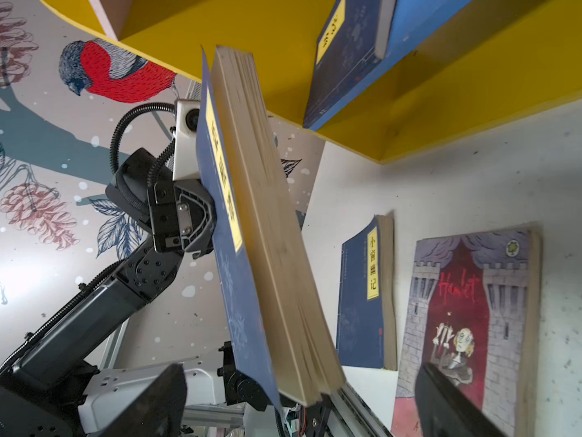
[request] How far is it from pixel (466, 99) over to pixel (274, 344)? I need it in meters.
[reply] 0.326
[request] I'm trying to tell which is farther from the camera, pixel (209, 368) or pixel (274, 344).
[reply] pixel (209, 368)
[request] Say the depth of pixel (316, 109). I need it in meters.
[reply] 0.360
